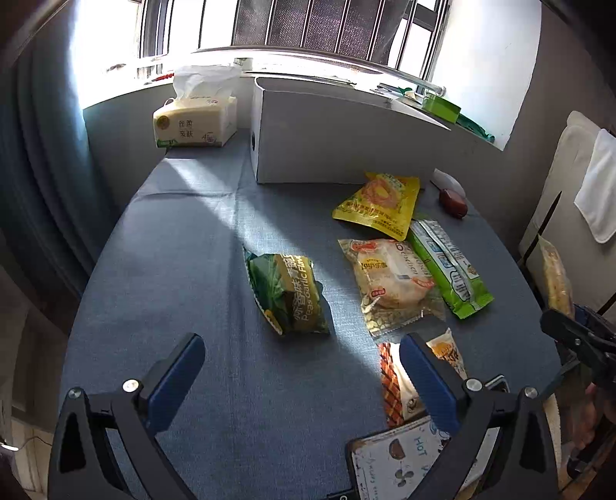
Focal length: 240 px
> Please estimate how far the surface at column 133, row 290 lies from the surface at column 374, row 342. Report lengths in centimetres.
Estimated: 19.9 cm.
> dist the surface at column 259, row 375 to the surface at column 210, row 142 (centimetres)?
approx 36.5 cm
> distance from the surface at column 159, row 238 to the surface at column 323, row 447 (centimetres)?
approx 22.2 cm
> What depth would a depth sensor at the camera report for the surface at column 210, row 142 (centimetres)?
That's 33.7 cm.
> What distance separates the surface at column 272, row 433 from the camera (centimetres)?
11.6 cm or so.
